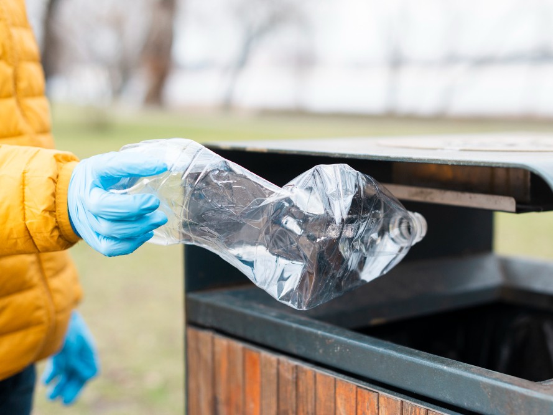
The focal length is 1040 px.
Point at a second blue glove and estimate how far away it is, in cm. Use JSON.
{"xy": [113, 208], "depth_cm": 92.6}
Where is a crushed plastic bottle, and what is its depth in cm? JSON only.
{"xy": [278, 221], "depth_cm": 100.9}
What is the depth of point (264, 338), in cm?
110.7
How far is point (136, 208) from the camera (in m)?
0.922
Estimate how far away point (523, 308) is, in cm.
148.9
